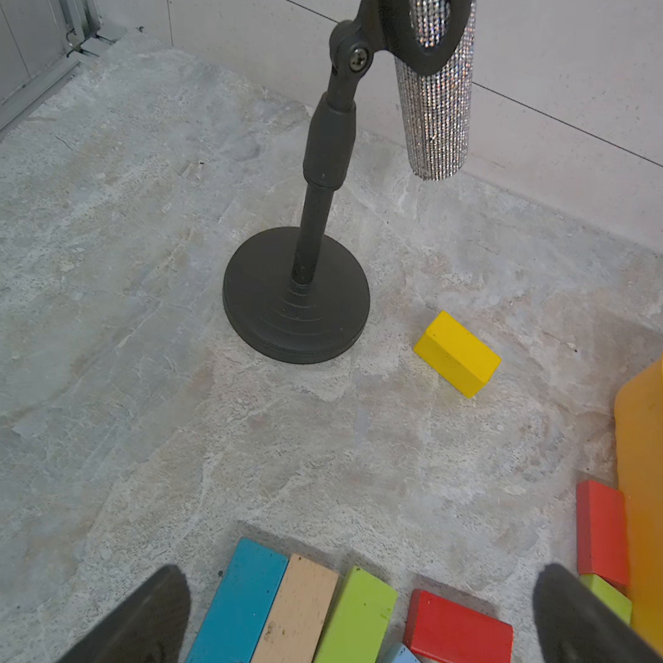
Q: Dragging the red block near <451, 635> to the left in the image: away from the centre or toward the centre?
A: toward the centre
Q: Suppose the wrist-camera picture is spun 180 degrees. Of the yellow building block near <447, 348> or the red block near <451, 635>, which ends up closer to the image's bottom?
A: the yellow building block
